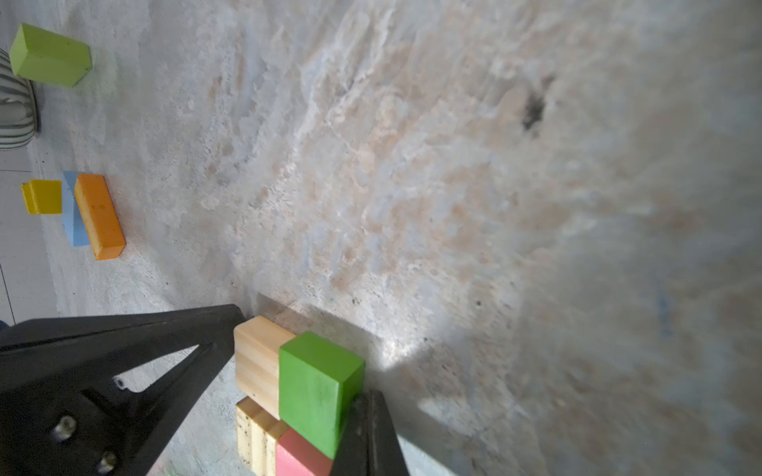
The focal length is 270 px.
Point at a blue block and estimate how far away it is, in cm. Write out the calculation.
Pixel: (72, 214)
Opposite edges: (68, 171), (78, 246)
Apparent size = √((78 - 68)² + (246 - 171)²) = 76 px
Real size ≈ 6.4 cm
Distance from the camera = focal length · real size / apparent size = 270 · 6.4 / 76 = 22.7 cm
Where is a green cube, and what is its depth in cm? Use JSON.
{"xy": [318, 387], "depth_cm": 9.1}
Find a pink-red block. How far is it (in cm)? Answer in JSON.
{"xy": [301, 457], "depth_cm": 10.7}
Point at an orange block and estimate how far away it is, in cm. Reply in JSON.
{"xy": [98, 216], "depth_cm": 20.6}
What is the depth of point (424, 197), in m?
0.08
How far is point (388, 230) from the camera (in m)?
0.08
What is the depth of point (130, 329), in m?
0.10
